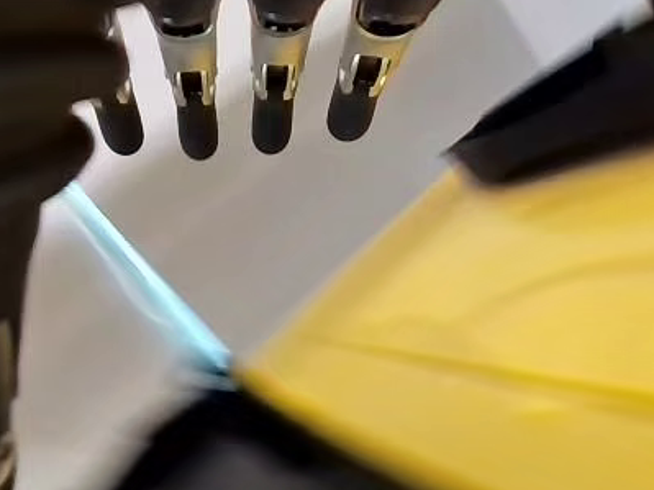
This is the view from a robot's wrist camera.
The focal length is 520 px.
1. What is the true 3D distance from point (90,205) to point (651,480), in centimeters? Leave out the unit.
56.2
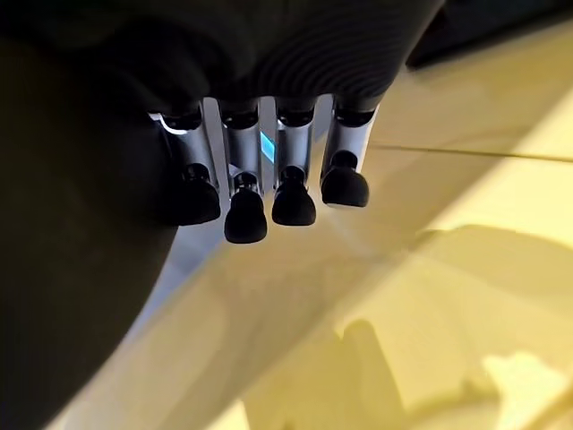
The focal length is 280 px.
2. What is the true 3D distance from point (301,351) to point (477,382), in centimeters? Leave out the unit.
13.5
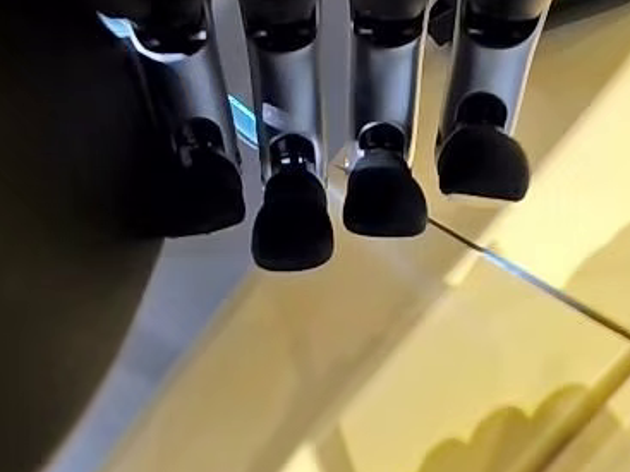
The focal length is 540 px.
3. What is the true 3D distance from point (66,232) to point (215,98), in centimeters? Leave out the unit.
4.6
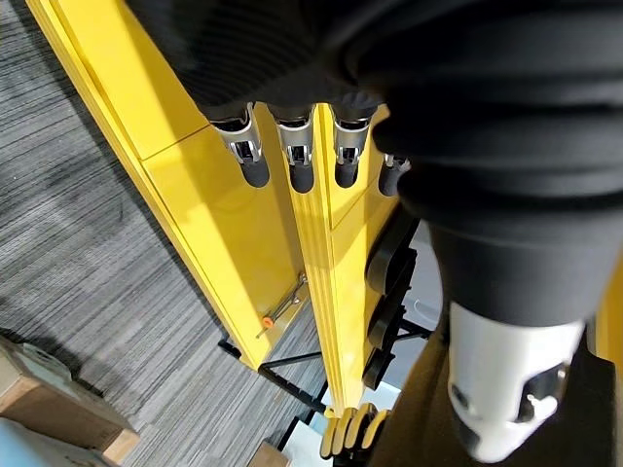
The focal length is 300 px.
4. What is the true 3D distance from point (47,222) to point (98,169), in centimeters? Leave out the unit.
14.0
